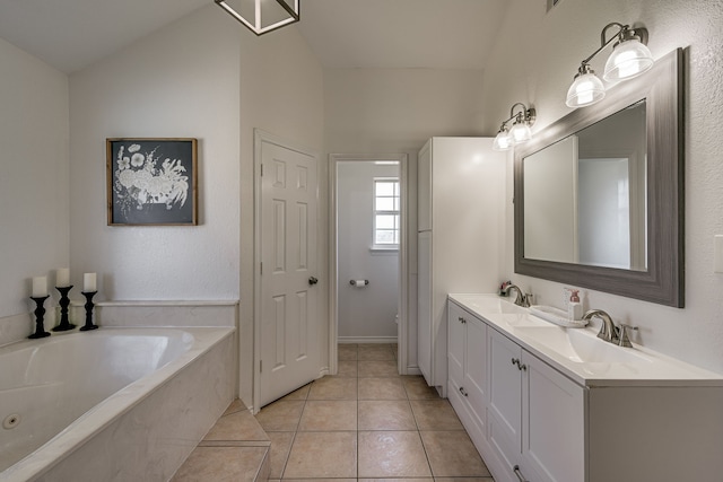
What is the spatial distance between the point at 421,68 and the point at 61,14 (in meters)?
2.56

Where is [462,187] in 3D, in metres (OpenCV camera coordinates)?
(0.80, -0.42, 2.36)

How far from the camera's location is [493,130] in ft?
8.43

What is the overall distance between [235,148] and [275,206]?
49 centimetres

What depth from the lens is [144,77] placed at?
2047 mm

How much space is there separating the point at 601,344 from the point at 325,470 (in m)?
1.52

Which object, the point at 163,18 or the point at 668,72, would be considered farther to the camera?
the point at 163,18

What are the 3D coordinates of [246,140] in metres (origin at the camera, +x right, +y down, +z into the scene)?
(-0.81, -0.71, 2.10)

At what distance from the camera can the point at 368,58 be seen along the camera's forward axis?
2.72m

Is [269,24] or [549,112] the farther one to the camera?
[549,112]

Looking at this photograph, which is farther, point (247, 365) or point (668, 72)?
point (247, 365)

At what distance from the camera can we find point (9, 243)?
1.73 meters

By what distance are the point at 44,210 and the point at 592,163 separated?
3.19 meters

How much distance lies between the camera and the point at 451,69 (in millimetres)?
2820

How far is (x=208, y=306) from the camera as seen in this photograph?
1992 millimetres

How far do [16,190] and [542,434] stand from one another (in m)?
2.99

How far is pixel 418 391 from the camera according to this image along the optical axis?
2539 millimetres

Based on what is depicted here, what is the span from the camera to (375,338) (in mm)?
3732

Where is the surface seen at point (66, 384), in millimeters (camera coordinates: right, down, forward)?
(-1677, 815, 1694)

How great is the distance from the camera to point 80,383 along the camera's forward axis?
173 cm

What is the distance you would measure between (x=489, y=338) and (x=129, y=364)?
213 centimetres

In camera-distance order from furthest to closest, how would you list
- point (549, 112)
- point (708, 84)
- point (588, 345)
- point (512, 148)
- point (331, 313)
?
point (331, 313) → point (512, 148) → point (549, 112) → point (588, 345) → point (708, 84)

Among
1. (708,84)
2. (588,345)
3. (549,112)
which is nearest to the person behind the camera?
(708,84)
